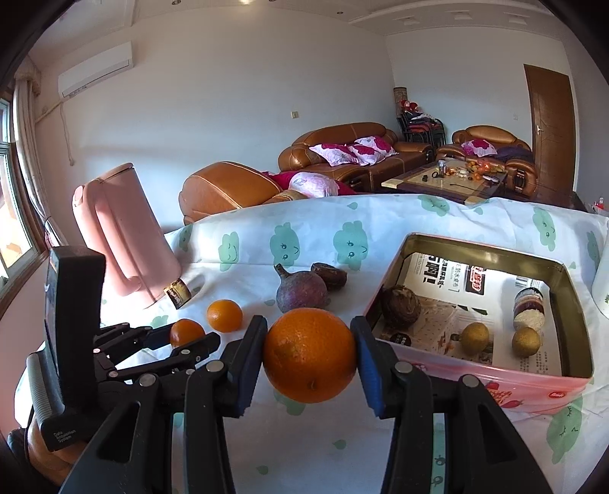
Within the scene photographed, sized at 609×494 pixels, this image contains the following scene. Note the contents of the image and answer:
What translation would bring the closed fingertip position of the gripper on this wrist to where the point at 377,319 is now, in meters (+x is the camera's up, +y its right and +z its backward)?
(-0.013, 0.060, -0.065)

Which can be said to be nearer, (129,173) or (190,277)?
(129,173)

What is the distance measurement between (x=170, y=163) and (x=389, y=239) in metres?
2.27

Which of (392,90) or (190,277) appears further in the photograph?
(392,90)

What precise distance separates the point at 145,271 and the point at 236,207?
83.7 cm

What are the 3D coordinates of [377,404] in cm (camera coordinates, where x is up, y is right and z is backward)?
(-4.6, 2.3, -6.3)

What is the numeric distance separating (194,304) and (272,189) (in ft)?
3.25

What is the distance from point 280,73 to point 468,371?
3.09 m

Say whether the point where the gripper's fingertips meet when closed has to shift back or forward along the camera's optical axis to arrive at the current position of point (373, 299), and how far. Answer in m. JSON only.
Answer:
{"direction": "forward", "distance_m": 0.041}

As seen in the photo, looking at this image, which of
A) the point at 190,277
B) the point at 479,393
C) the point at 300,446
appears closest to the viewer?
the point at 479,393

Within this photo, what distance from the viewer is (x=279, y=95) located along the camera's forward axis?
7.301 feet

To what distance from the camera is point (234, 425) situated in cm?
14.3

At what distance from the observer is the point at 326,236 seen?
0.30 metres

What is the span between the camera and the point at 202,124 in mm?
1855

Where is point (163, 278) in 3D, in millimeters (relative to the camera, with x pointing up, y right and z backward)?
(-27, -227, -319)

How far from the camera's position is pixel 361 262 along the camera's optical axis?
28.4 centimetres

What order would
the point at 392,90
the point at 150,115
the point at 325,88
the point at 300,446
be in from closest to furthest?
the point at 300,446
the point at 150,115
the point at 325,88
the point at 392,90

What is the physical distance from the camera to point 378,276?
26.2 centimetres

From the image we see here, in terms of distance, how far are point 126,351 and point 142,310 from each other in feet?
0.60

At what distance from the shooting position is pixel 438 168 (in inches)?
65.64

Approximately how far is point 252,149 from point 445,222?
8.181 ft

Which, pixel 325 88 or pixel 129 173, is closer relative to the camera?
pixel 129 173

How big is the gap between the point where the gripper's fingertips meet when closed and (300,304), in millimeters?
77

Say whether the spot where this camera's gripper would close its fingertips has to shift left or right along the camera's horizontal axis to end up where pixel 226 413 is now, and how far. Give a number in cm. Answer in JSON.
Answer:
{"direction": "left", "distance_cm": 2.7}

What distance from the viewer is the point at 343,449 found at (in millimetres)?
117

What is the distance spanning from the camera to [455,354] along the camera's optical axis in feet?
0.50

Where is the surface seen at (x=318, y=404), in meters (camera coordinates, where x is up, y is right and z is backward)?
(-0.106, 0.008, -0.151)
